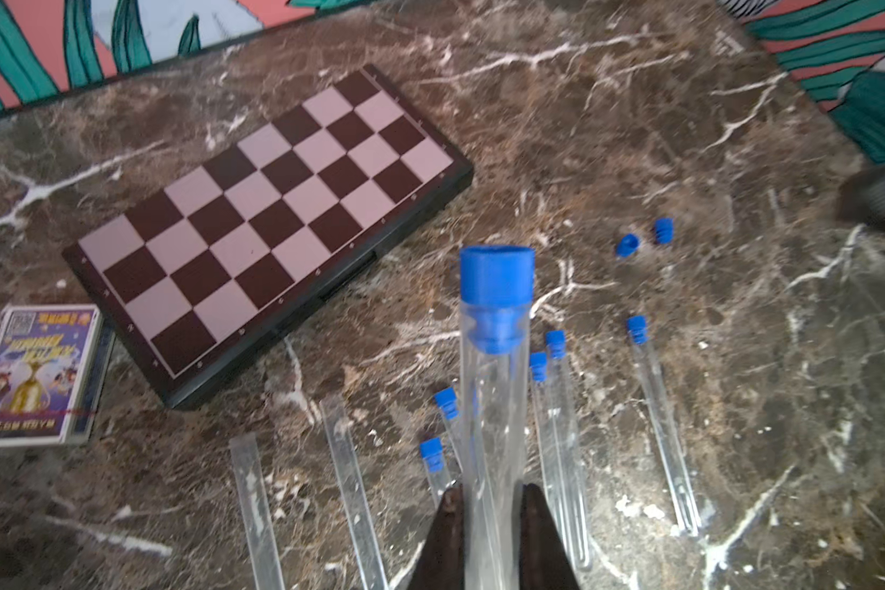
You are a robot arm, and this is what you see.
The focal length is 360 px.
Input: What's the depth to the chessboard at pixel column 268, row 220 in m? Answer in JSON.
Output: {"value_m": 0.283}
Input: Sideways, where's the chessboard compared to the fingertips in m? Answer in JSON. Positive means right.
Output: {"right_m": -0.170}
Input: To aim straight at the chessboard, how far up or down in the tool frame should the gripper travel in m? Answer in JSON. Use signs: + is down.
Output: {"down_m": -0.011}
